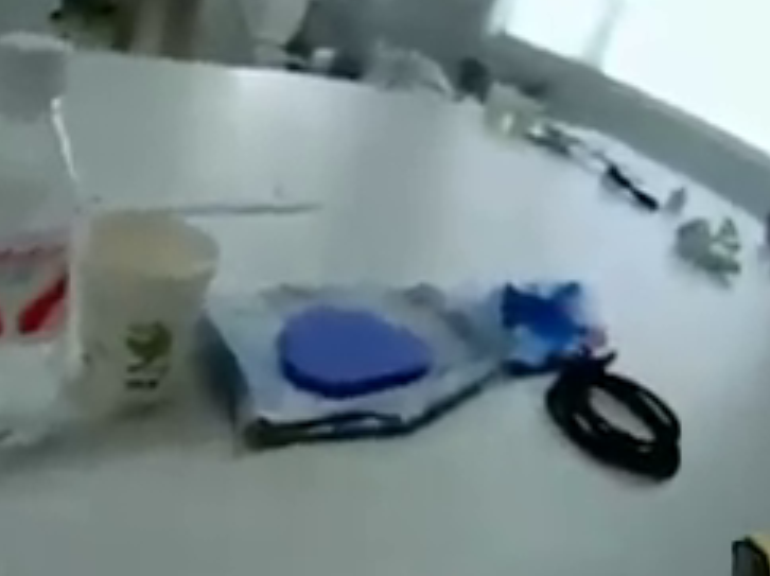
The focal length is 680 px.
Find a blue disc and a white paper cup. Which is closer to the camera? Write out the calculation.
Blue disc: at (342, 351), depth ≈ 41.3 cm
White paper cup: at (163, 310), depth ≈ 30.0 cm
Compare the depths: 30.0 < 41.3
Answer: white paper cup
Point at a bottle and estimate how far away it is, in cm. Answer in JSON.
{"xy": [14, 202], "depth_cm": 22.3}
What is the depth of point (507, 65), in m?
2.85
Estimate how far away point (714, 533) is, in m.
0.36
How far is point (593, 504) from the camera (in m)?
0.36
